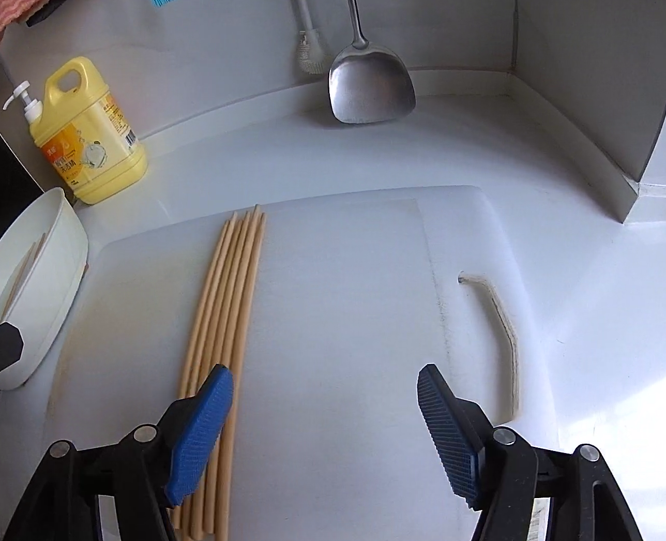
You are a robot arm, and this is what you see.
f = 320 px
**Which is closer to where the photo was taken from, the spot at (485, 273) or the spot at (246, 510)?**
spot at (246, 510)

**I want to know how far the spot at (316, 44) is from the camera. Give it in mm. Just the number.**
318

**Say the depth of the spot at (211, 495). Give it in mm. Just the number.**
132

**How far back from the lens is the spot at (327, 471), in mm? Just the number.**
138

